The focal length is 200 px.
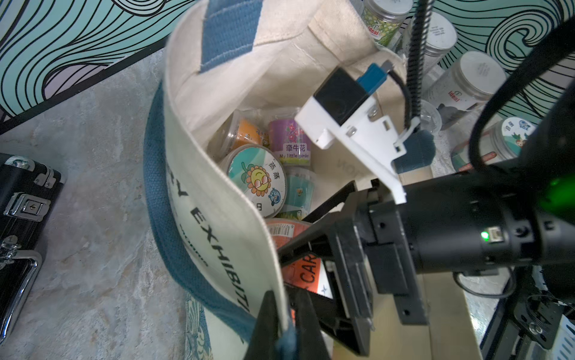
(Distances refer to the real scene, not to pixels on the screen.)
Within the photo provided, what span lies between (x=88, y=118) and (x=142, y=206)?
17.1cm

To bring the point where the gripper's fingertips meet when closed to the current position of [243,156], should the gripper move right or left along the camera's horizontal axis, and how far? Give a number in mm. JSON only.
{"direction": "left", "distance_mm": 48}

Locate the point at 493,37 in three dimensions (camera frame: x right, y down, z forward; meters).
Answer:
(0.463, -0.302, 0.445)

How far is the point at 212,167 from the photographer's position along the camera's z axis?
8.2cm

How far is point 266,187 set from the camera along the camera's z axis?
9.58 inches

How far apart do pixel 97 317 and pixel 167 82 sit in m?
0.31

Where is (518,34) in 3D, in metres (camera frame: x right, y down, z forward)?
(0.486, -0.289, 0.417)

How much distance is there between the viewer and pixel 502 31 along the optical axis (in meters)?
0.43

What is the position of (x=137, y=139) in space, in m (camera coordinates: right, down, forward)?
(-0.234, -0.066, 0.322)

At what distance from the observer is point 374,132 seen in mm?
135

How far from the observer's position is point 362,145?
13.3cm

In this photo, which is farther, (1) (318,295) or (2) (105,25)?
(2) (105,25)

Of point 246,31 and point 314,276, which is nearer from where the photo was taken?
point 246,31

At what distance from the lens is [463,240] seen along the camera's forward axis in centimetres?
10.9

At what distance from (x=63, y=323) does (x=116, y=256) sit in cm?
8.4

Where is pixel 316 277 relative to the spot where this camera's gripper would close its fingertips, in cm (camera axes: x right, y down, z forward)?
(2.4, 1.4, 5.2)

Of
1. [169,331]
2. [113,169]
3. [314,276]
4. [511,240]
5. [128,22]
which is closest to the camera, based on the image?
[511,240]

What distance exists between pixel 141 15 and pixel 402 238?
0.51 metres

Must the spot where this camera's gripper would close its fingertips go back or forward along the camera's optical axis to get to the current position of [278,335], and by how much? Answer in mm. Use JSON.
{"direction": "back", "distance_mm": 24}

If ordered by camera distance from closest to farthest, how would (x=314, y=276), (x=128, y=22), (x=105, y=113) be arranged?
(x=314, y=276), (x=105, y=113), (x=128, y=22)

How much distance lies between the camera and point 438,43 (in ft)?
1.14

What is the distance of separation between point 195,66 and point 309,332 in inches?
5.19

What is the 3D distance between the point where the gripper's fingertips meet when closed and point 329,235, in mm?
35

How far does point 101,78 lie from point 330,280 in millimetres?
474

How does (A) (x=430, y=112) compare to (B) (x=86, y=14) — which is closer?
(B) (x=86, y=14)

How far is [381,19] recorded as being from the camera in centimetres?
37.0

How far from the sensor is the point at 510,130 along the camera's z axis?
327mm
